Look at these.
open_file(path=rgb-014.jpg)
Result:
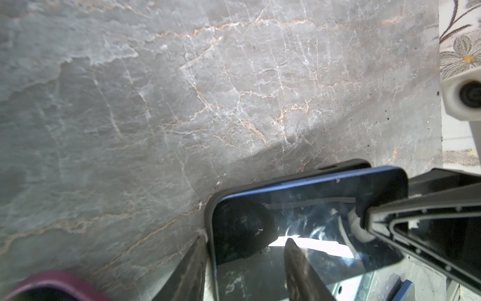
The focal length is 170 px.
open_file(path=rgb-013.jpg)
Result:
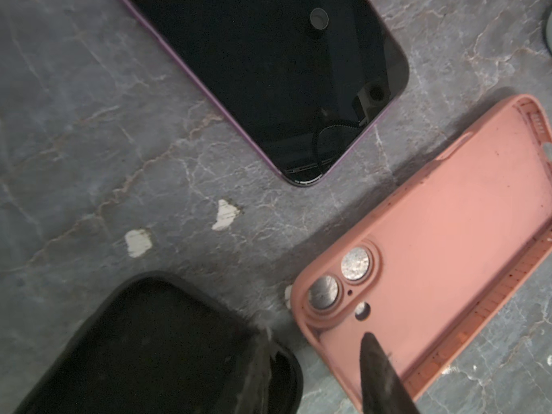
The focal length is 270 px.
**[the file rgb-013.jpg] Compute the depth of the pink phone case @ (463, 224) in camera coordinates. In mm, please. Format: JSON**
{"answer_mm": 131}

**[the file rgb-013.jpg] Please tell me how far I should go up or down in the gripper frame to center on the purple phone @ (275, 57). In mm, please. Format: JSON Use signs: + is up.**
{"up_mm": 84}

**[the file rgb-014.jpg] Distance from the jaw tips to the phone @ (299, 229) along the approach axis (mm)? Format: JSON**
{"answer_mm": 15}

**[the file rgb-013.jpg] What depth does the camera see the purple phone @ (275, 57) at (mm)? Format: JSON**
{"answer_mm": 99}

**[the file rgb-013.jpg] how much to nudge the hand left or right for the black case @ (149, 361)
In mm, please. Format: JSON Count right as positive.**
{"right_mm": -55}

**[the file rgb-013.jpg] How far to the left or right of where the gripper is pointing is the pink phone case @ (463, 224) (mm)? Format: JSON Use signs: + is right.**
{"right_mm": 74}

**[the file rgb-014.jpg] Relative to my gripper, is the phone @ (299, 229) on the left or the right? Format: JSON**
{"answer": "right"}

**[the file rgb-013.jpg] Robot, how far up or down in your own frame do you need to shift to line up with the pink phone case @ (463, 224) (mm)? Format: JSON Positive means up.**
{"up_mm": 15}

